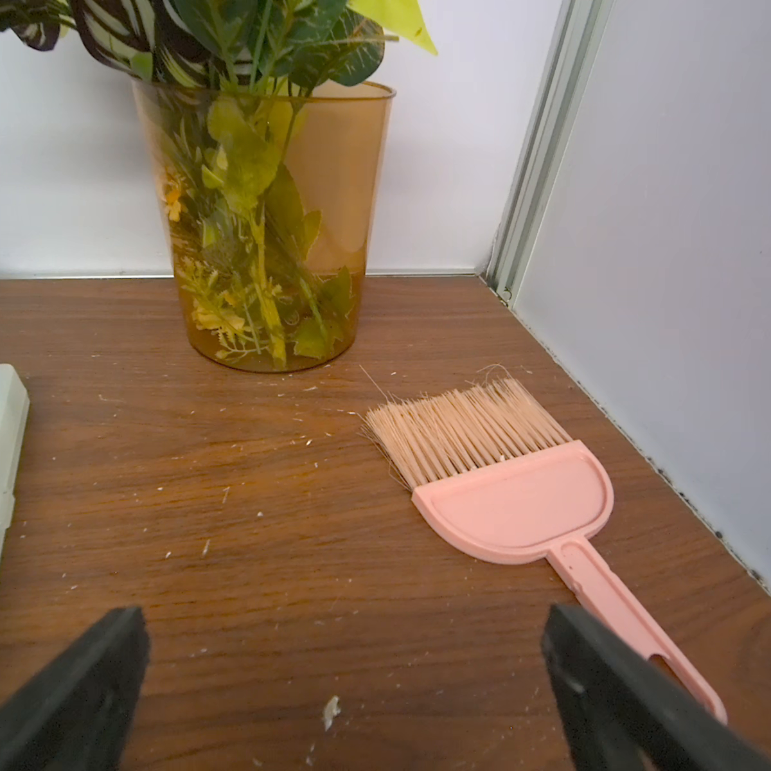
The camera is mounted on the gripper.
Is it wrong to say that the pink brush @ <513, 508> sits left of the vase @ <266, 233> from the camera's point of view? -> yes
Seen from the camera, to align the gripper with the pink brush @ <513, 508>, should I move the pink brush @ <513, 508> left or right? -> left
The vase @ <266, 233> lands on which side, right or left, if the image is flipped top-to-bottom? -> left
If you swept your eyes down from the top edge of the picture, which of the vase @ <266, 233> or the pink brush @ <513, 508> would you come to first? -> the vase
